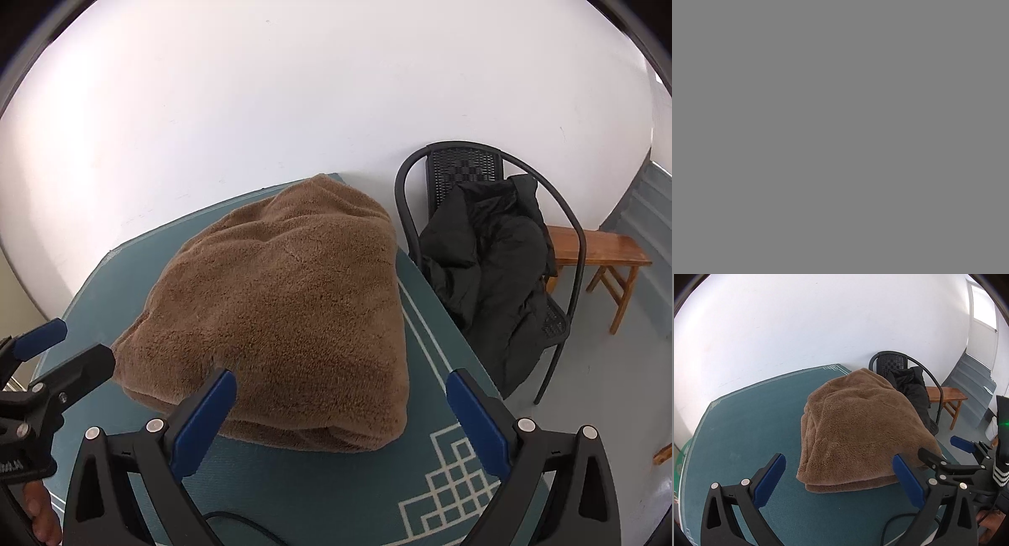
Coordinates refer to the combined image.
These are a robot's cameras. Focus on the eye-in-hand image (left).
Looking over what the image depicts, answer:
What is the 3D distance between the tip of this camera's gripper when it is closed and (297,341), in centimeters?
2.5

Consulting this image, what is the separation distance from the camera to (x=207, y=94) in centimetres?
47.8

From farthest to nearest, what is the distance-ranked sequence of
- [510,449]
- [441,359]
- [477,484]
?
[441,359] > [477,484] > [510,449]

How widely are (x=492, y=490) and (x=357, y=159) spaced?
0.74 metres

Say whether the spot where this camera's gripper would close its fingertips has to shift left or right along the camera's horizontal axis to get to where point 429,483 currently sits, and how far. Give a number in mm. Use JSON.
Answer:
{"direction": "right", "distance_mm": 49}

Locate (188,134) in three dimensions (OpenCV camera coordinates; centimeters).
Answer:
(-41.6, -43.7, 53.2)

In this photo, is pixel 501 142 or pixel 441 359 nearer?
pixel 441 359

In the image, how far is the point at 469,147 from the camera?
583 mm

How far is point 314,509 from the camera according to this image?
10.2cm

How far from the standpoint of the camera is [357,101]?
552 millimetres

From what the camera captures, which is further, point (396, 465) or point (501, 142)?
point (501, 142)

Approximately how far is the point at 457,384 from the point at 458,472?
65mm

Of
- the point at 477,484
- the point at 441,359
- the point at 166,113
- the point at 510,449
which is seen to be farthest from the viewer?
the point at 166,113

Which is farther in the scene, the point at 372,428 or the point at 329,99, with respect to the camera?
the point at 329,99

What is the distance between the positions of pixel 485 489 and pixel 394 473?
0.180ft

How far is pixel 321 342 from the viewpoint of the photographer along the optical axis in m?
0.13

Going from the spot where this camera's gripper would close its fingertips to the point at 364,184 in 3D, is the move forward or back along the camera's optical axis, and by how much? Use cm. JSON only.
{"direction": "forward", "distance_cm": 57.5}

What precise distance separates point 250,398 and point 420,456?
3.86 inches

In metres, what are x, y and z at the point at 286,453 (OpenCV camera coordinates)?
(-0.031, 0.095, 0.130)

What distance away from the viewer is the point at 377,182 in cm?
70.2

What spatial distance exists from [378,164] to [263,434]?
28.32 inches

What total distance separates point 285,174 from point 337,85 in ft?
0.95

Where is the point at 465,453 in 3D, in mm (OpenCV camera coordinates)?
(73, 92, 115)

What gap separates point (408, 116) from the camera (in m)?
0.59

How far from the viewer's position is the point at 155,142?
0.52 m

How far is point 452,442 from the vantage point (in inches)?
4.77

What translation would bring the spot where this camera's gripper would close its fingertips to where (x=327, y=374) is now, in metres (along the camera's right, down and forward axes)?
(-0.006, 0.003, -0.010)
